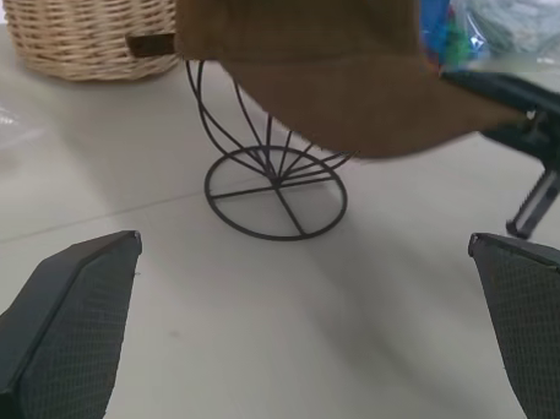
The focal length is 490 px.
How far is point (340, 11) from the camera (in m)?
0.300
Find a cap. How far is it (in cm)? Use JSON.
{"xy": [302, 1], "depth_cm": 30.0}
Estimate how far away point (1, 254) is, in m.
0.338
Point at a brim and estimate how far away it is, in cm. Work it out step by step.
Pixel: (380, 105)
Opposite edges: (261, 106), (506, 106)
Apparent span = 506 - 261 = 245 px
Real span ≈ 13.6 cm
Distance = focal length · real span / apparent span = 490 · 13.6 / 245 = 27.2 cm
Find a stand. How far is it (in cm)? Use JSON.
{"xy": [291, 167], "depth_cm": 44.1}
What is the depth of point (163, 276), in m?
0.337
